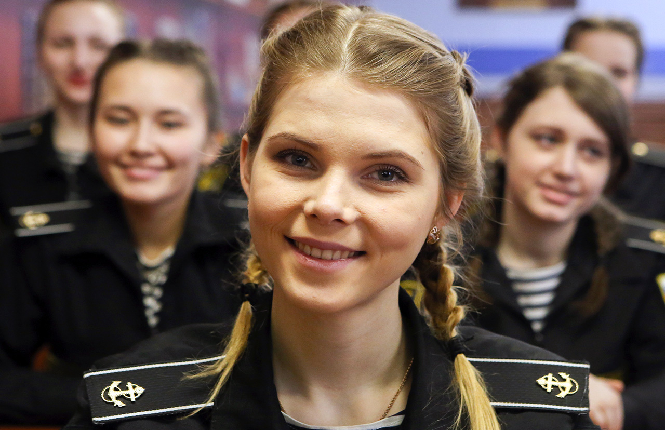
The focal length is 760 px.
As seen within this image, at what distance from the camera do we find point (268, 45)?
140 cm

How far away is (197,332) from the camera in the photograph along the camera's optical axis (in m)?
1.45

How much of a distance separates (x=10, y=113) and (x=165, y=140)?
1334 millimetres

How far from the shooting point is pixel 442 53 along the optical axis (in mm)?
1322

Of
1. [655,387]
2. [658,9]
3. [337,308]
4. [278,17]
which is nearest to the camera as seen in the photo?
[337,308]

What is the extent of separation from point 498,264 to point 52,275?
4.25 feet

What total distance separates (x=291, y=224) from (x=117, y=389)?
0.43m

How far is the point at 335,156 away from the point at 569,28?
2.33m

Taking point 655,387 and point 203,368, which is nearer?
point 203,368

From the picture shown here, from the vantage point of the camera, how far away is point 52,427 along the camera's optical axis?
210cm

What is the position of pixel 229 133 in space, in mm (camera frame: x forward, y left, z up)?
(3182, 433, 343)

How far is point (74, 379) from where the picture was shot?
2107 mm

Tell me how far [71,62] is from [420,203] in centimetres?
204

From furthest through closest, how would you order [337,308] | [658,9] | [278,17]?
[658,9] → [278,17] → [337,308]

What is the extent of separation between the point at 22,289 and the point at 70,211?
268 mm

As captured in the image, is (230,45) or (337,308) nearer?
(337,308)

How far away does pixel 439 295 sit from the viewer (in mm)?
1457

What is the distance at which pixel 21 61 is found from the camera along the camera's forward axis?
3082 mm

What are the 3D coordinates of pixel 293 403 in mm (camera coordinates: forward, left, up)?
(1348, 70, -335)

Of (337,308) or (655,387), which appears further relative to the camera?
(655,387)

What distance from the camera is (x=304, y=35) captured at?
134 cm

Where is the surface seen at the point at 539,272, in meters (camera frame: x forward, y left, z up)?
(2.20, -0.60, -0.17)

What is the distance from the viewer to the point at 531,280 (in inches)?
86.4
